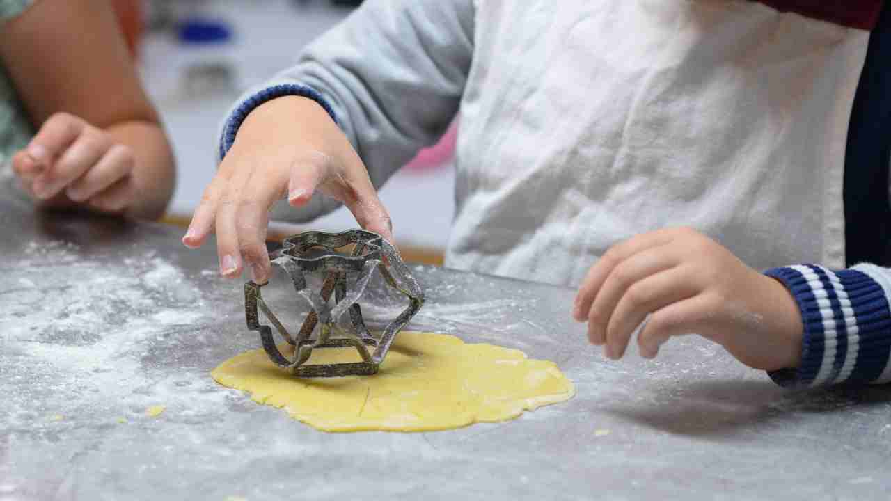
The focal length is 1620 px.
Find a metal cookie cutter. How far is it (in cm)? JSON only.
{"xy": [344, 301], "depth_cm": 75.0}
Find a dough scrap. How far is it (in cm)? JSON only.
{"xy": [406, 387], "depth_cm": 74.0}
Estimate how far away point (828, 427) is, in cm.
70.8
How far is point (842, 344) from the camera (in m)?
0.727
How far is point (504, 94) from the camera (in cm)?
95.3
